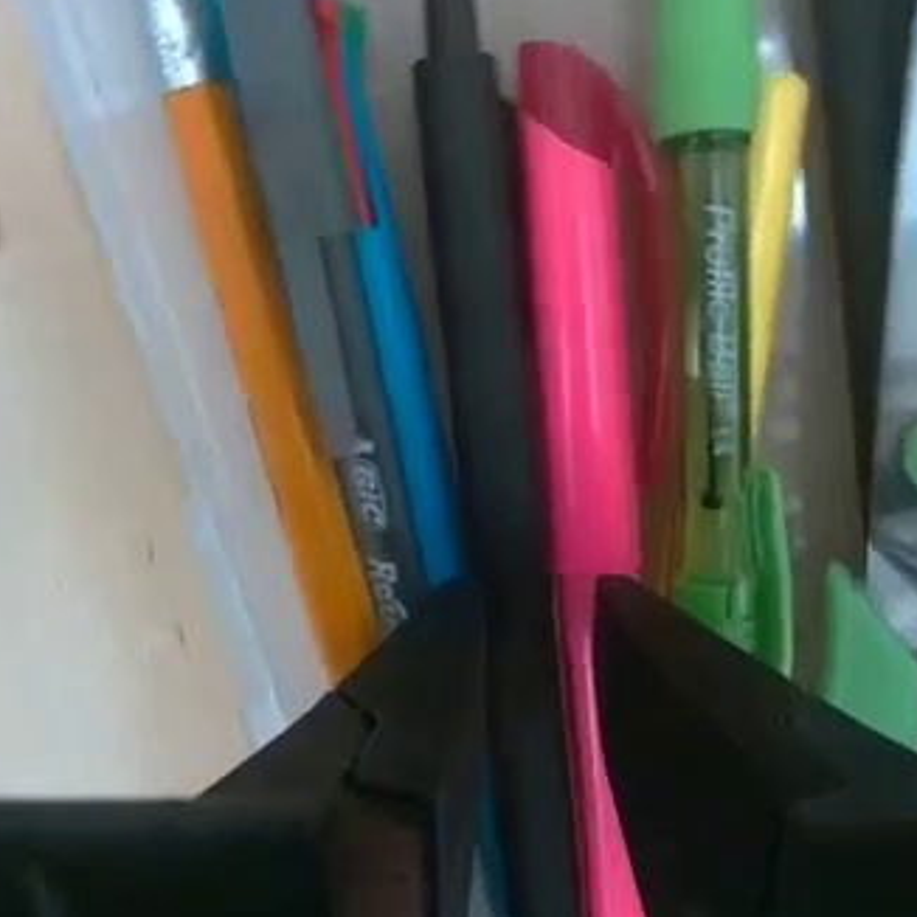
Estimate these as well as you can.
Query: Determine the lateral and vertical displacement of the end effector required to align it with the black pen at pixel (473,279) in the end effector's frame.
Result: 0.8 centimeters left, 3.8 centimeters up
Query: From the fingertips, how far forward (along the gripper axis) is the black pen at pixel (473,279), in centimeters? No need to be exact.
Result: 1 centimeter
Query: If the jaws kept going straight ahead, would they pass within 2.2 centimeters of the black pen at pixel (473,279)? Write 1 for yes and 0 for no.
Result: 0
